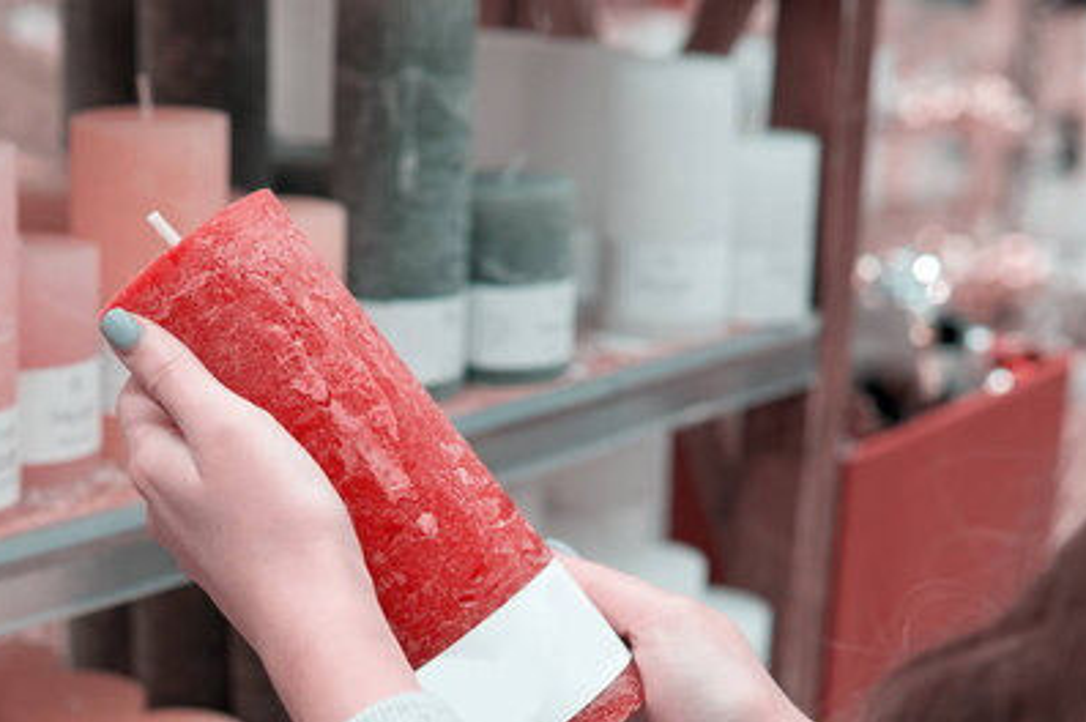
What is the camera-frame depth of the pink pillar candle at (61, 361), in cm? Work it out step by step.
Edge pixels: (61, 234), (61, 482)
Physical size across the line of sight: about 13.5 cm
Size in pixels = 482 - 234 = 248 px
Focal length: about 1870 px
Distance = focal length * physical size / size in pixels = 1870 * 13.5 / 248 = 101.8 cm
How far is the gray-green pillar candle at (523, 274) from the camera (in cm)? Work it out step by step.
Edge pixels: (523, 166), (519, 382)
Physical size across the line of sight: about 14.1 cm
Size in pixels = sqrt((523 - 519)^2 + (382 - 166)^2) = 216 px
Distance = focal length * physical size / size in pixels = 1870 * 14.1 / 216 = 122.1 cm
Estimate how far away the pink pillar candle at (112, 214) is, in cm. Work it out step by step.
Edge pixels: (105, 108), (116, 460)
Physical size across the line of sight: about 19.6 cm
Size in pixels = sqrt((116 - 105)^2 + (460 - 108)^2) = 352 px
Distance = focal length * physical size / size in pixels = 1870 * 19.6 / 352 = 104.1 cm
